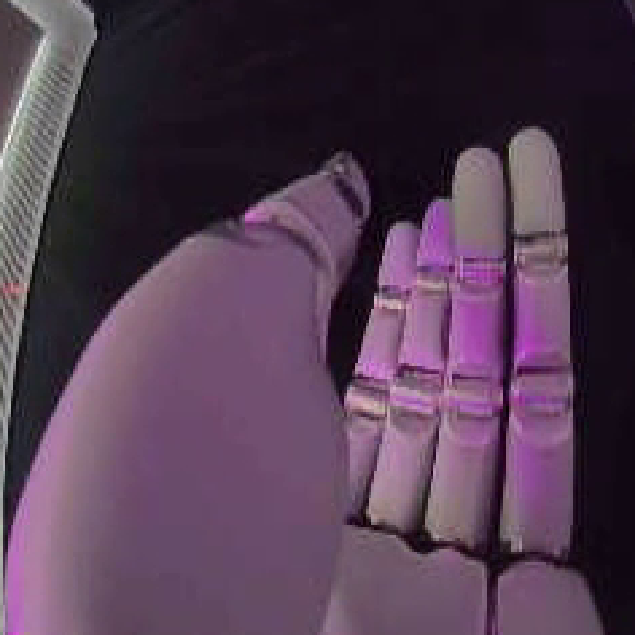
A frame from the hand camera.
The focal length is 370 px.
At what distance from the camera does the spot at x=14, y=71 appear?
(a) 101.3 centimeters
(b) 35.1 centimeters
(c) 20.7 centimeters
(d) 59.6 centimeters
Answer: (a) 101.3 centimeters
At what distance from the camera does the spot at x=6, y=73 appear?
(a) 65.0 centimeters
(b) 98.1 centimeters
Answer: (b) 98.1 centimeters
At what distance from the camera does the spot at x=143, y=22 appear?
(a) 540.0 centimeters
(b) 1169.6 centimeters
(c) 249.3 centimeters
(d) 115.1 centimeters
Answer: (d) 115.1 centimeters
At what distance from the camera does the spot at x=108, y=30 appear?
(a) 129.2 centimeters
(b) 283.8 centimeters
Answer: (a) 129.2 centimeters
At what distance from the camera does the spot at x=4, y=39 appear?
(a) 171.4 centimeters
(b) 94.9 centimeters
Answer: (b) 94.9 centimeters
